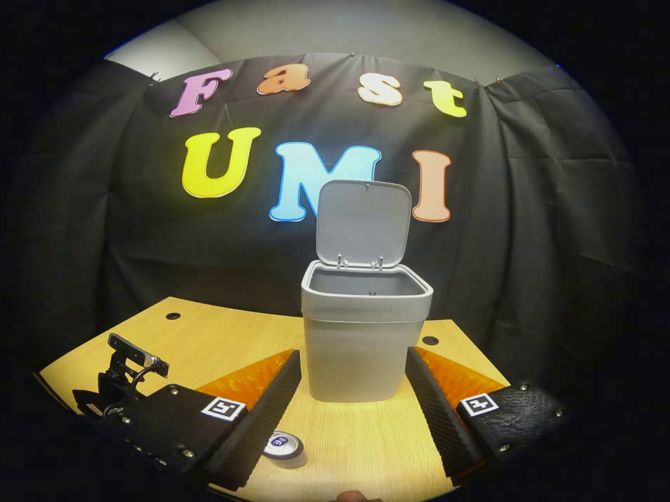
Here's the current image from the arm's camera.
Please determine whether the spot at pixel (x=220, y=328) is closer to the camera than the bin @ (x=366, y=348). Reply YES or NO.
NO
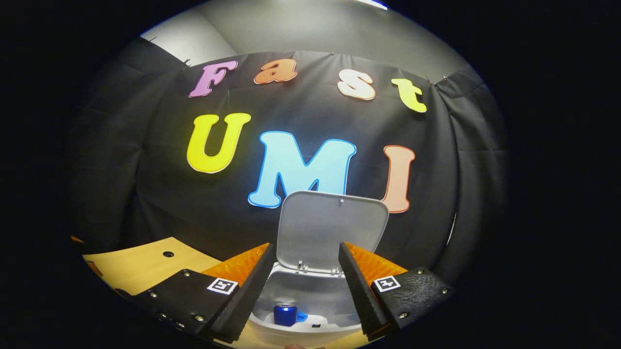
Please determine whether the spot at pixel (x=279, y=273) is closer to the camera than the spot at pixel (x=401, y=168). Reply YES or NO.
YES
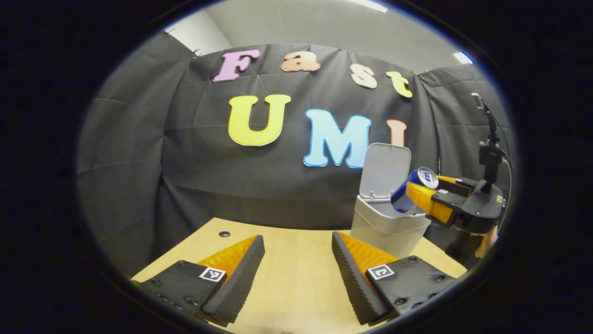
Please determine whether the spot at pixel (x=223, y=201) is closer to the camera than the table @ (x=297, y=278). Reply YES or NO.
NO
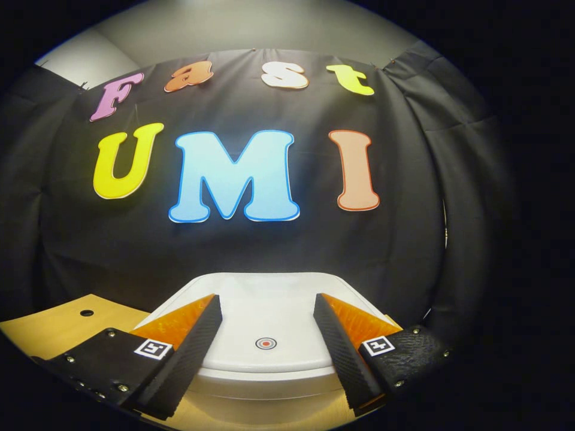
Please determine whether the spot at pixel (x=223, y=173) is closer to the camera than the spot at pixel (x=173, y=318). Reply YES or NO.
NO
